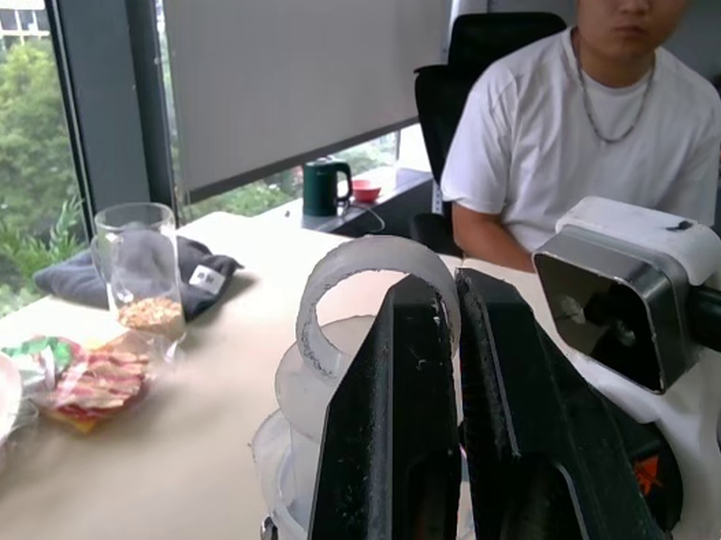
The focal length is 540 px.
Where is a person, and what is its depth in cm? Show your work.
Location: (597, 125)
Endpoints: (468, 95), (717, 95)
Size in pixels = 717 - 468 = 249 px
True size ≈ 43.2 cm
Distance from the camera = focal length * true size / size in pixels = 540 * 43.2 / 249 = 93.7 cm
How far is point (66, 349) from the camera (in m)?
0.419
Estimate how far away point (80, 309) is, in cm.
52.5
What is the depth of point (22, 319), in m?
0.507
